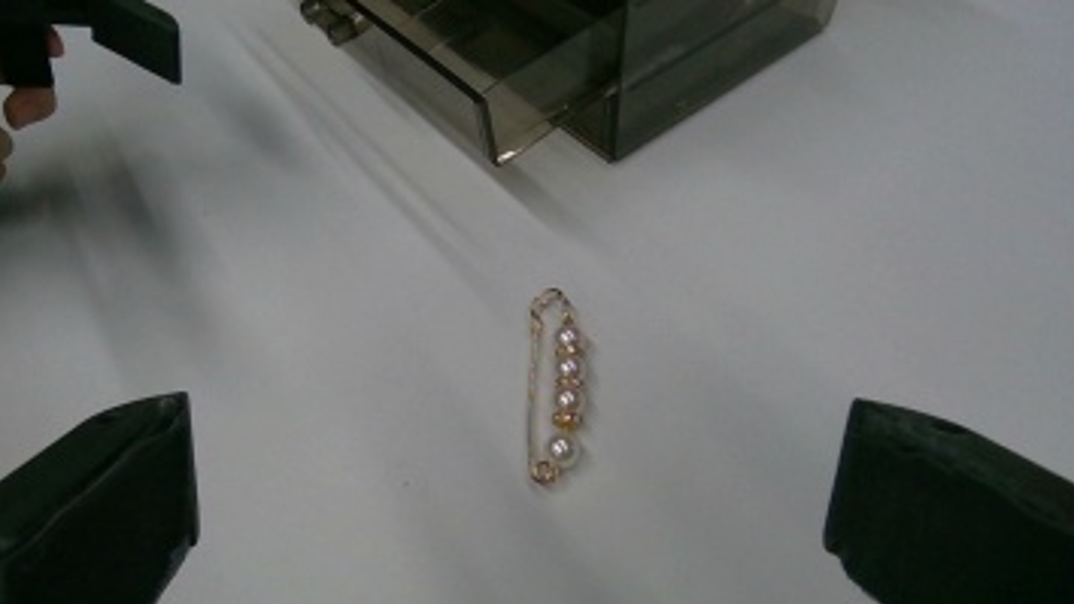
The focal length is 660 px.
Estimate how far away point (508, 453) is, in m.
0.224
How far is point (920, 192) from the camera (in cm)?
24.9
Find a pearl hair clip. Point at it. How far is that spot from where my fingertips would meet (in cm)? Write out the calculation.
Where the fingertips would meet: at (493, 402), depth: about 11.2 cm
Pearl hair clip: at (553, 456), depth: about 21.8 cm
Ahead = object depth - fingertip depth = 21.8 - 11.2 = 10.6 cm
Right of the fingertips: about 2.8 cm
Down from the fingertips: about 2.4 cm
Straight-line distance = sqrt(ahead^2 + right^2 + down^2) = sqrt(10.6^2 + 2.8^2 + 2.4^2) = 11.2 cm
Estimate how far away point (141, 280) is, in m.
0.299
